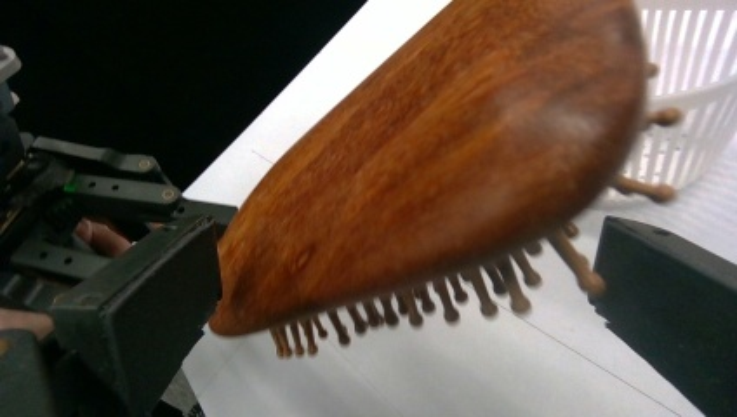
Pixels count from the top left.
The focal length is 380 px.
From the viewpoint of this photo, point [131, 207] is 16.8 cm away.
As the crow flies, point [188, 178] to point [718, 103] is 133.0 cm.
The distance from the camera to point [706, 186] is 22.7 cm.
In this image, the depth of point [652, 277] is roughly 7.5 cm.
